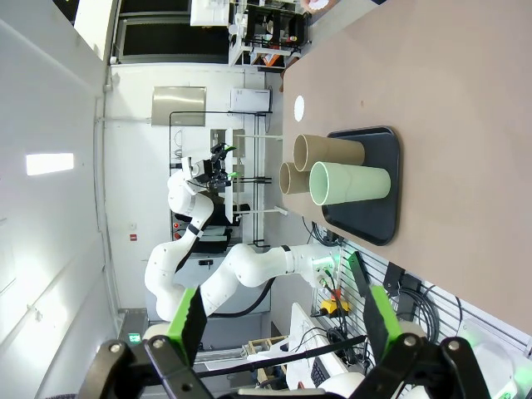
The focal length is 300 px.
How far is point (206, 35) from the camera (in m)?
4.077
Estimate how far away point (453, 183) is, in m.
0.434
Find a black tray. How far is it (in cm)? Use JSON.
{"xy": [370, 219], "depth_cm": 68.1}
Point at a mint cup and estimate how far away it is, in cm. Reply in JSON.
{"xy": [337, 183], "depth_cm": 55.1}
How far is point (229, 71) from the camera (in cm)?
420.6
